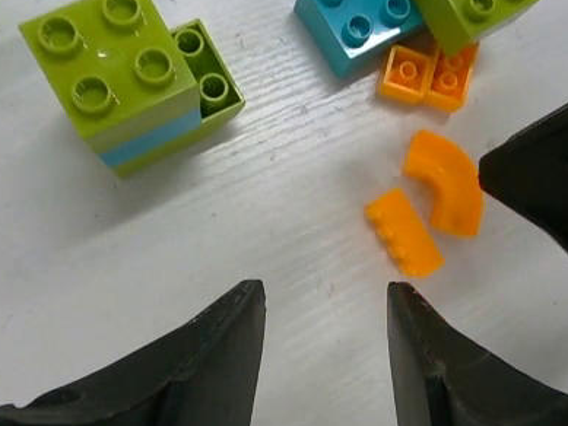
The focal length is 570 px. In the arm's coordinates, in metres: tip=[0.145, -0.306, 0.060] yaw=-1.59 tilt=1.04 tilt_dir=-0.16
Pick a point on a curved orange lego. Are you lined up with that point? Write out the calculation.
Curved orange lego: at (434, 161)
Where the gripper would land if lowered vertically: (302, 297)
Error right in the picture ≈ 0.047 m
Error up in the picture ≈ 0.050 m
Picture right, in the arm's axes = (cos(yaw), sin(yaw)) = (cos(-1.59), sin(-1.59)) = (-0.019, -1.000)
Picture up, in the arm's axes = (-sin(yaw), cos(yaw)) = (1.000, -0.019)
Move = error right × picture right + error up × picture up = 0.047 × (-0.019, -1.000) + 0.050 × (1.000, -0.019) = (0.049, -0.048) m
Target = tip + move = (0.145, -0.306) + (0.049, -0.048) = (0.194, -0.354) m
Distance to move = √(0.049² + (-0.048)²) = 0.069 m
Lined up (within 0.02 m)? 0.069 ≥ 0.02, so no
